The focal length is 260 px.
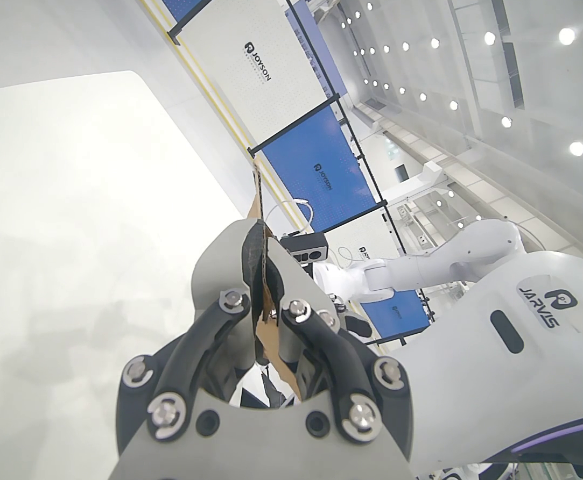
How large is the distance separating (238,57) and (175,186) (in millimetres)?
2742

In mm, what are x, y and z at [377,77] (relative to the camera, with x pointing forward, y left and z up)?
(6488, -2141, 4033)

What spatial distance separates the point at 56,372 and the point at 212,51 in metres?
3.218

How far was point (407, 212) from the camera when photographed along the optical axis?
19.946ft

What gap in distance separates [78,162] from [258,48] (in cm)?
286.1

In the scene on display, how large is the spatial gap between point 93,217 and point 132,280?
0.106 meters

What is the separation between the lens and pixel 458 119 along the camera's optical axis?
540.1 cm

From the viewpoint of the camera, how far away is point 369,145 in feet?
20.084

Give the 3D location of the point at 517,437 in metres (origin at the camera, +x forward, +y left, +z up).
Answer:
(0.335, -0.305, -0.265)

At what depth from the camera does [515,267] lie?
0.428m

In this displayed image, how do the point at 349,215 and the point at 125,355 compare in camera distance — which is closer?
the point at 125,355

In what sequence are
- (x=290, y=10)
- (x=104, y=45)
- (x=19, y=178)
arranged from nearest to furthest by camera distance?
(x=19, y=178)
(x=104, y=45)
(x=290, y=10)

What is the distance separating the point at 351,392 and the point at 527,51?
5.509m

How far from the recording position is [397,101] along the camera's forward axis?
661.4 cm

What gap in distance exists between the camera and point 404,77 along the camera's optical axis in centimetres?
600.2

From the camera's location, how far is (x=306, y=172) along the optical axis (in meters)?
3.311

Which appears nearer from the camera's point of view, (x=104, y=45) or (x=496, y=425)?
(x=496, y=425)

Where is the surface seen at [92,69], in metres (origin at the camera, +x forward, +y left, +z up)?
(1.268, 1.097, 0.955)

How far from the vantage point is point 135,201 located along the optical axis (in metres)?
0.424

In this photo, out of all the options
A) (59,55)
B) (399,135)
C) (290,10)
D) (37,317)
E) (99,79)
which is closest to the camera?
(37,317)

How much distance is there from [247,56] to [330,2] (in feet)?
13.904

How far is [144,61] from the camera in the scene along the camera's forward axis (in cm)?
179.9

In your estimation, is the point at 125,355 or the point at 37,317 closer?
the point at 37,317
